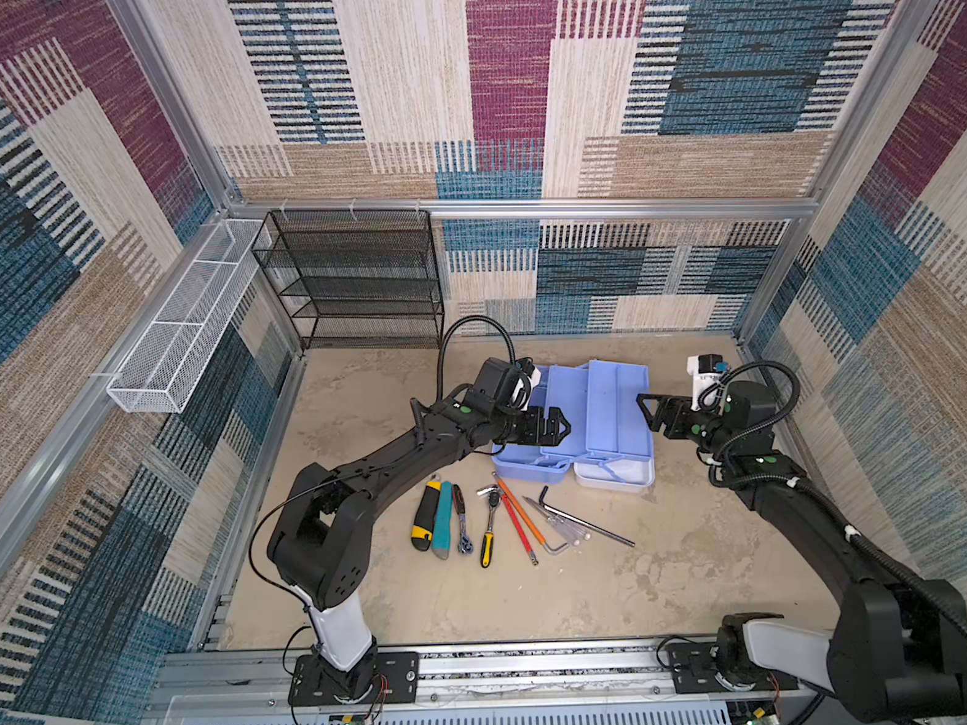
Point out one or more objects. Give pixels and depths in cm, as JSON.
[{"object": "black wire shelf rack", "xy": [348, 278], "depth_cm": 112.4}]
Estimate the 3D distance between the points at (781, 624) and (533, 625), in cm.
37.9
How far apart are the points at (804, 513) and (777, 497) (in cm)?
3.8
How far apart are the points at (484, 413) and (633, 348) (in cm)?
65.4
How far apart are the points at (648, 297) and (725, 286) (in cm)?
18.6
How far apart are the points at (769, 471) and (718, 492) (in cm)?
36.8
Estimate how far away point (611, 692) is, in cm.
73.8
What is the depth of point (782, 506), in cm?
55.9
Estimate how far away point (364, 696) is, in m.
0.722
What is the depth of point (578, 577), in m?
0.860
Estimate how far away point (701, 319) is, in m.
1.246
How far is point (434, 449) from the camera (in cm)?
58.5
